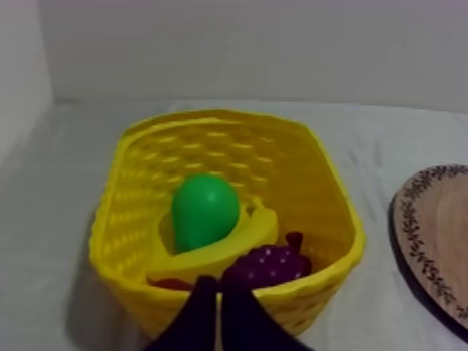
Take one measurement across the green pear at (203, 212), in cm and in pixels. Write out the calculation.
Physical span ≈ 6.2 cm
Opposite edges: (171, 214), (238, 210)
Span in the image = sqrt((238 - 171)^2 + (214 - 210)^2) = 67 px
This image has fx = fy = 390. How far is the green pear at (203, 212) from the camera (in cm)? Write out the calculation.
Depth = focal length * physical span / span in the image = 390 * 6.2 / 67 = 36.1 cm
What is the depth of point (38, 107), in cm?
65.1
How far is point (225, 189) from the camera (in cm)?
36.1
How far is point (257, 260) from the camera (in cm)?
29.5
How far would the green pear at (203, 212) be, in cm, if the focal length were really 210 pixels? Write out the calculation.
Depth = focal length * physical span / span in the image = 210 * 6.2 / 67 = 19.4 cm
